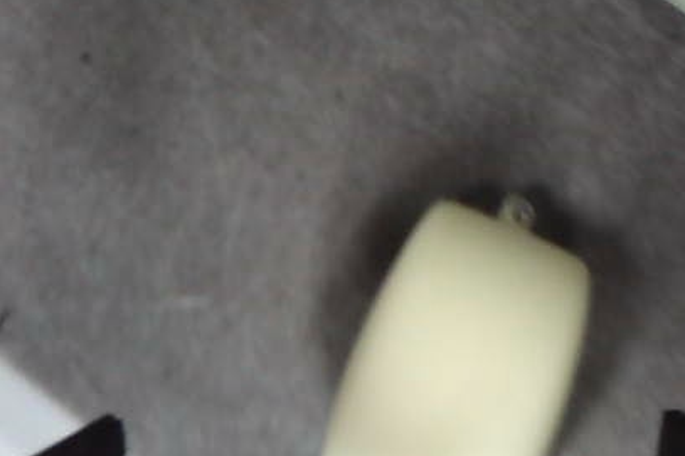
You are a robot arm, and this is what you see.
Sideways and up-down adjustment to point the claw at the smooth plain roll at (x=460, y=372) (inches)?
0.4 inches to the right; 0.4 inches up
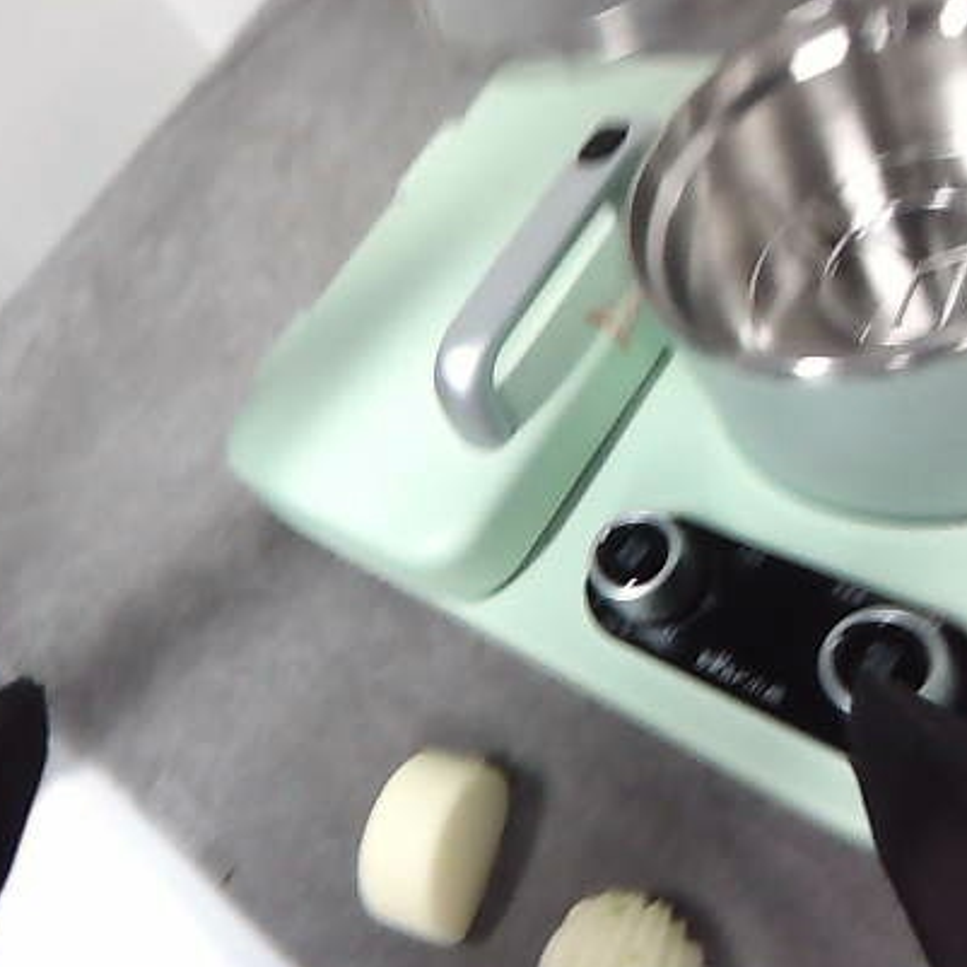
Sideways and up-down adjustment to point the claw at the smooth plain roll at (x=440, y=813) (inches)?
0.1 inches to the left; 7.3 inches down
